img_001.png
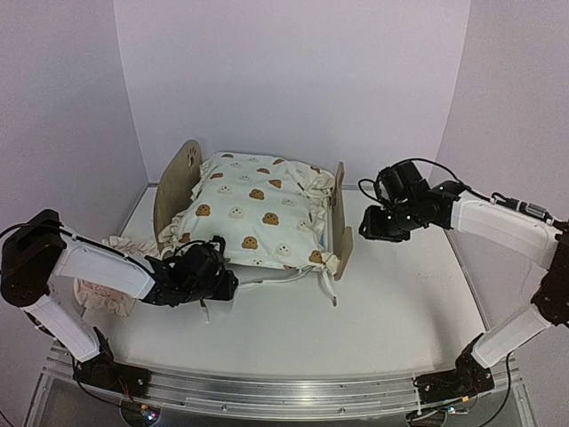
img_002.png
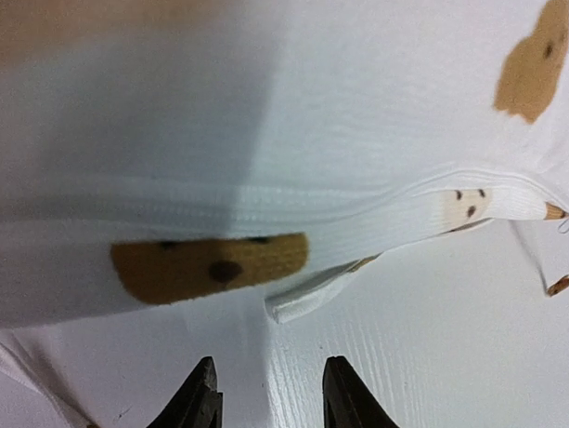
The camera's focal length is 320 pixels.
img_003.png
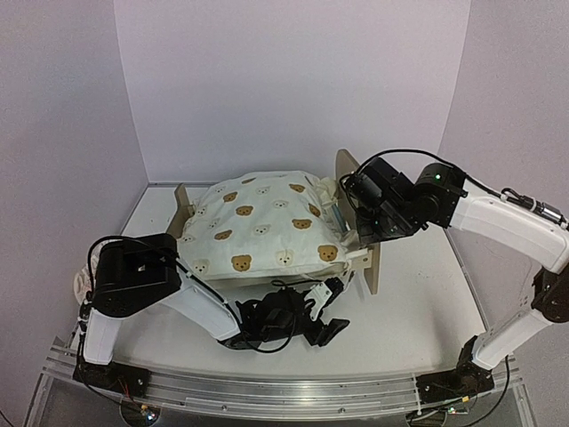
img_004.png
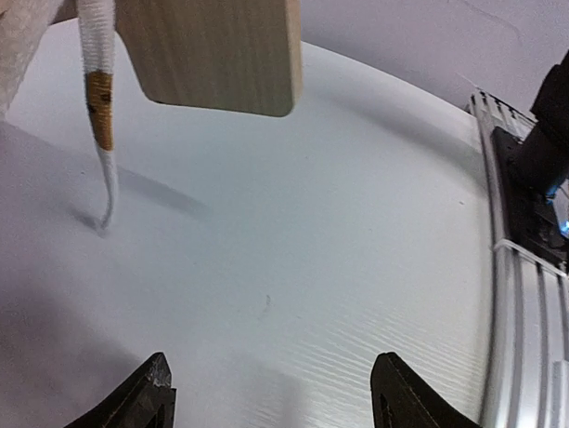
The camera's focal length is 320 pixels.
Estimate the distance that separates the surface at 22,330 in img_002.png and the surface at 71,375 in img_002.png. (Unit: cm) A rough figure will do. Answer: ~3 centimetres.
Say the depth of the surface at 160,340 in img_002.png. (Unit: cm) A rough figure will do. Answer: ~13 centimetres.
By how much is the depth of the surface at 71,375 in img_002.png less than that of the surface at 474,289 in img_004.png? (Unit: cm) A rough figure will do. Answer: 9 centimetres.
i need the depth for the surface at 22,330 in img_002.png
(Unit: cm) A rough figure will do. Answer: ~11 centimetres.
